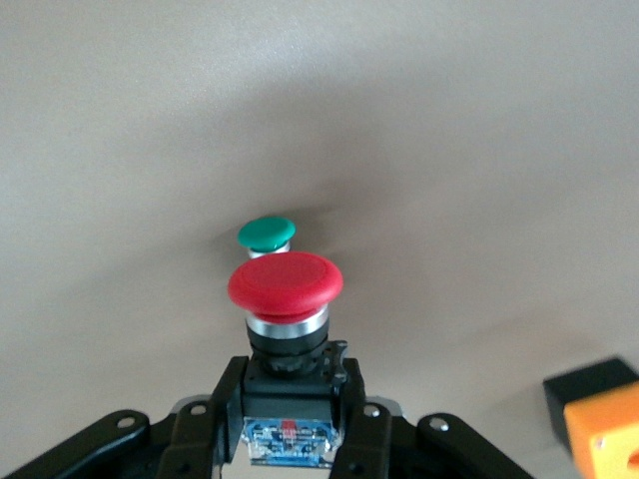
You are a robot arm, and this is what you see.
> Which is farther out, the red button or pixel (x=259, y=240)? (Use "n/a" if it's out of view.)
pixel (x=259, y=240)
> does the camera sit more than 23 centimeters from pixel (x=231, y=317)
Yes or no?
Yes
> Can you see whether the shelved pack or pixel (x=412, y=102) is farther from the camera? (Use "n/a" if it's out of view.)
n/a
